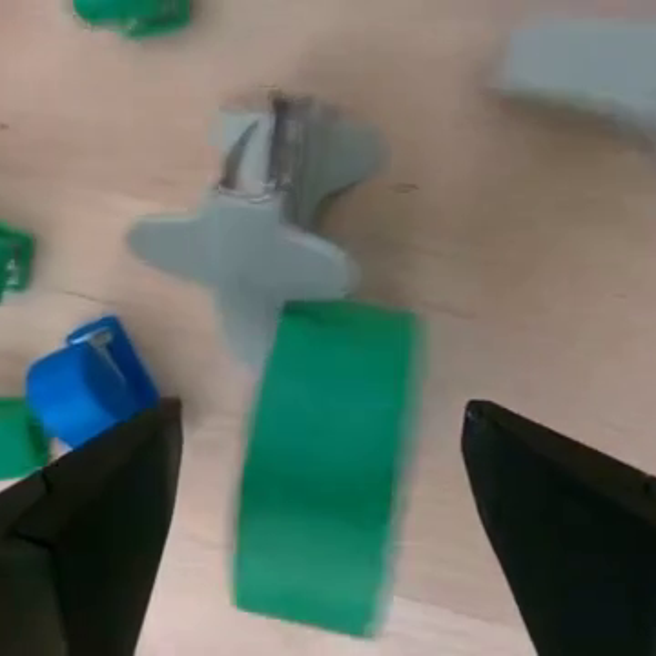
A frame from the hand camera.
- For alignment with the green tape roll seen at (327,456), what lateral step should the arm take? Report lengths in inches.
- 0.1 inches to the left
